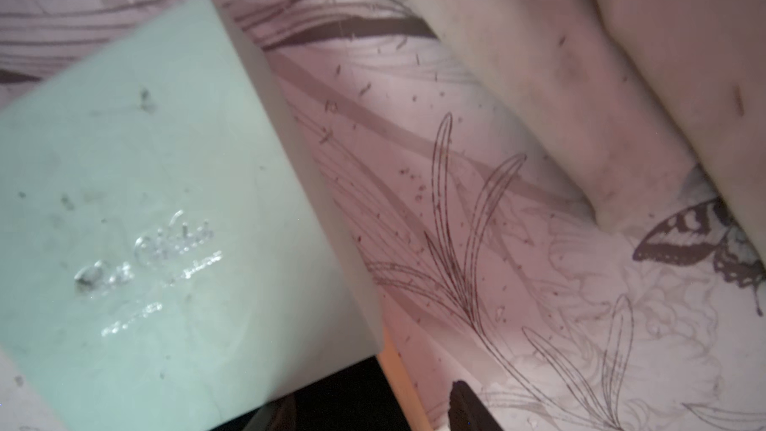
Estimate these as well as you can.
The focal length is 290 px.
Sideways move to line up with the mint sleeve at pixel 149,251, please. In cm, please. Around 5.7 cm left.
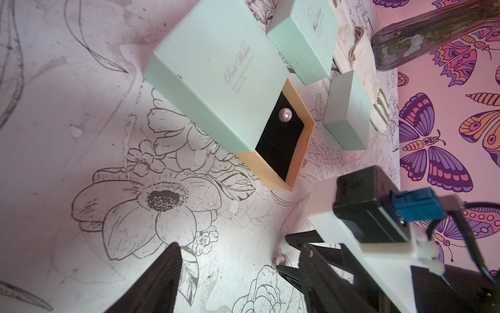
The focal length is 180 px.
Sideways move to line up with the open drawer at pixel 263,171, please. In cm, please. Around 2.2 cm right.
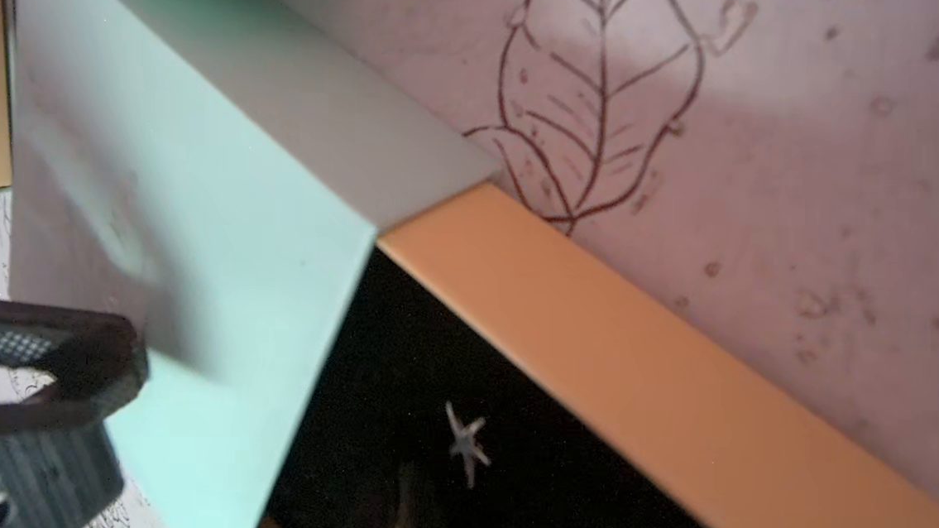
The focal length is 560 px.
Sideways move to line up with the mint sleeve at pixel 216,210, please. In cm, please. Around 2.8 cm left.
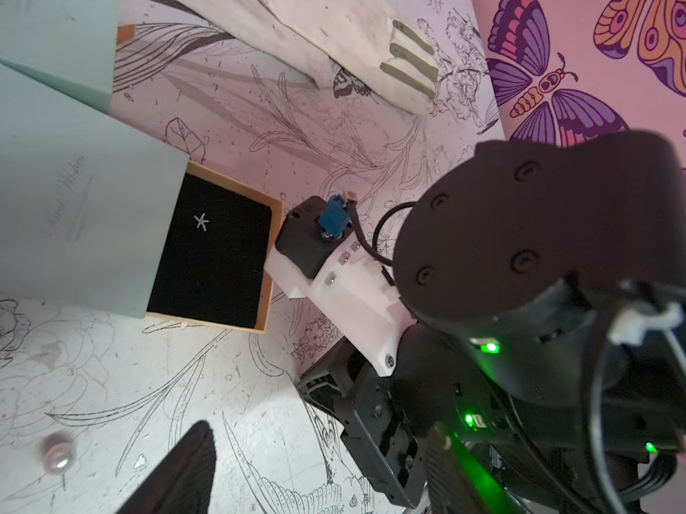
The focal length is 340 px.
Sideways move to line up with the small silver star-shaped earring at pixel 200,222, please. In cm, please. Around 7.8 cm left.
